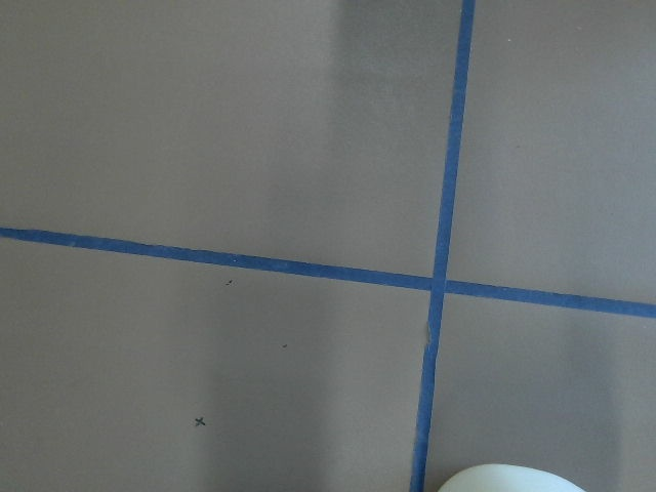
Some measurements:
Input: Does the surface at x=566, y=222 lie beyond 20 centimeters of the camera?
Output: Yes.
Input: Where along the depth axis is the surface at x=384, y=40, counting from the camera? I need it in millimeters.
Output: 379 millimeters.
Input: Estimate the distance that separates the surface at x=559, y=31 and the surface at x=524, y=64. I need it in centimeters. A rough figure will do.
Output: 4 centimeters.
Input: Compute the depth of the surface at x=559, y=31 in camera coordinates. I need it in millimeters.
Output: 374 millimeters.
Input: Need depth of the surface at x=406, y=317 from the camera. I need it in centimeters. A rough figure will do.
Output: 36 centimeters.
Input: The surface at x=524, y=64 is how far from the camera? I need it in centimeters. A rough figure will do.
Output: 37 centimeters.
